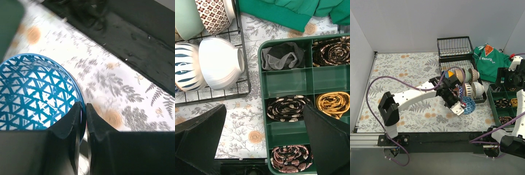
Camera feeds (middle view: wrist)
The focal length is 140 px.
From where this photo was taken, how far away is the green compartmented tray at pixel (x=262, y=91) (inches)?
12.2
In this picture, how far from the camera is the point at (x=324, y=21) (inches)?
14.6
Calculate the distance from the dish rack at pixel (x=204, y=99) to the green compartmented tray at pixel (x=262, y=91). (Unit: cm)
17.1
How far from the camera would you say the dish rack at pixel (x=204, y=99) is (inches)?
15.0
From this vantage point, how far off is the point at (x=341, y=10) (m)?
0.316
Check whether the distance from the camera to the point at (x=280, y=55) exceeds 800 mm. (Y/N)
N.
